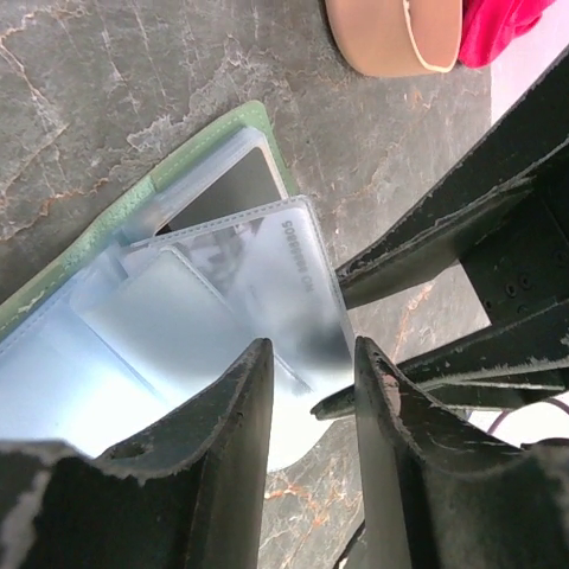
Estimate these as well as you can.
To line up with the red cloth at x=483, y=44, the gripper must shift right.
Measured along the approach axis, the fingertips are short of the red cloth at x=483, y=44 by 34.4 cm.
